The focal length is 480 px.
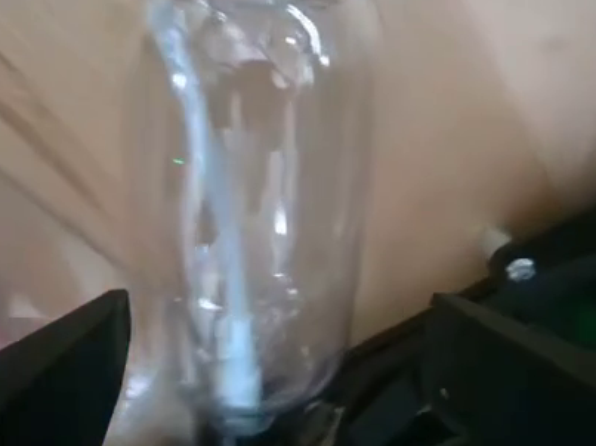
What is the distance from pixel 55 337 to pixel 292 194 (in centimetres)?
9.5

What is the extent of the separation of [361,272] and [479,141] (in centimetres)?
6.1

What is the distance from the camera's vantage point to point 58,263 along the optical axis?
0.185 meters

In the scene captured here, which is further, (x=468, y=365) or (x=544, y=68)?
(x=544, y=68)

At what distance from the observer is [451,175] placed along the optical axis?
0.576ft

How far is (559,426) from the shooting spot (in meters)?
0.077

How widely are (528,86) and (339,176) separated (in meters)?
0.069

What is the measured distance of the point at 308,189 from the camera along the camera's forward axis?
0.156 metres

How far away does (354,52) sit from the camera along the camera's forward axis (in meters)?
0.149

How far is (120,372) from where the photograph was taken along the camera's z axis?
90 millimetres

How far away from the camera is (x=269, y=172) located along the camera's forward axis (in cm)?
15.2

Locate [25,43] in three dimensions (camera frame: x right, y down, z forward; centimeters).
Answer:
(-9.7, -6.4, 15.9)

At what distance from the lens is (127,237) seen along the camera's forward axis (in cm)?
18.3

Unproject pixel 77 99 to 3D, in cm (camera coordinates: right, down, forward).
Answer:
(-8.1, -4.6, 16.6)

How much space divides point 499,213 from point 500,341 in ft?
0.328

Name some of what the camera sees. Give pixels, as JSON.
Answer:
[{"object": "clear pump bottle", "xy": [252, 214]}]

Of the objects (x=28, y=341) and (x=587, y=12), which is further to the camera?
(x=587, y=12)

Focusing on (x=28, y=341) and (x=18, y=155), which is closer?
(x=28, y=341)
